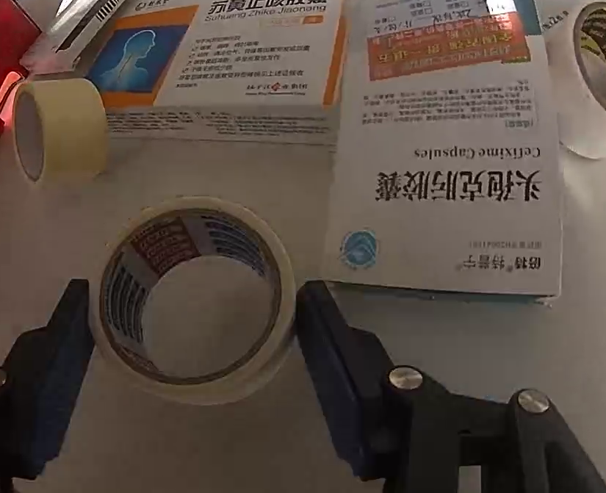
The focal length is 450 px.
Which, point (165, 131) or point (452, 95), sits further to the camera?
point (165, 131)

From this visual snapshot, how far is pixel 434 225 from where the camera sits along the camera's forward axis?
0.390 ft

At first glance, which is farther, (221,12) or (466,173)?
(221,12)

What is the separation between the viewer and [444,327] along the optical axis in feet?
0.45

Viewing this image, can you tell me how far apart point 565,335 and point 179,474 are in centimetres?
13.2

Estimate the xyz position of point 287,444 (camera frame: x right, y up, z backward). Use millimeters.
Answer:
(-2, -63, -135)

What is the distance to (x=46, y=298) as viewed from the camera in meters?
0.18

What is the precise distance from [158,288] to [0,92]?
7.31 inches

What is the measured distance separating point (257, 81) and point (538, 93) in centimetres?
9.7

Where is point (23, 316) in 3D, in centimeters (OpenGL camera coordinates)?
(-12.4, -3.7, -17.7)

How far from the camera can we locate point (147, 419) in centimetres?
14.7

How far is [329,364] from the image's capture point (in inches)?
3.61

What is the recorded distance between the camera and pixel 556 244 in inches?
4.27

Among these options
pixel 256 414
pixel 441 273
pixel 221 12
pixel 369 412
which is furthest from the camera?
pixel 221 12

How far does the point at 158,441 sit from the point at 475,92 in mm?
152

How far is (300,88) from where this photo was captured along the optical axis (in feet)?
0.48

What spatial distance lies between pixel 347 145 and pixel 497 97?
48 mm

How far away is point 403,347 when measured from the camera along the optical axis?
0.450ft

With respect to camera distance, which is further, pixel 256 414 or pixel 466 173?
pixel 256 414

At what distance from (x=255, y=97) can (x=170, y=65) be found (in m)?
0.05

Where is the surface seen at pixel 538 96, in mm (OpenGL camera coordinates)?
(71, 39, -113)

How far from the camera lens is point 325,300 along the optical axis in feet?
0.35

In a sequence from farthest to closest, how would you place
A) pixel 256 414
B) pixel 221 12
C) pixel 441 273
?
pixel 221 12 → pixel 256 414 → pixel 441 273
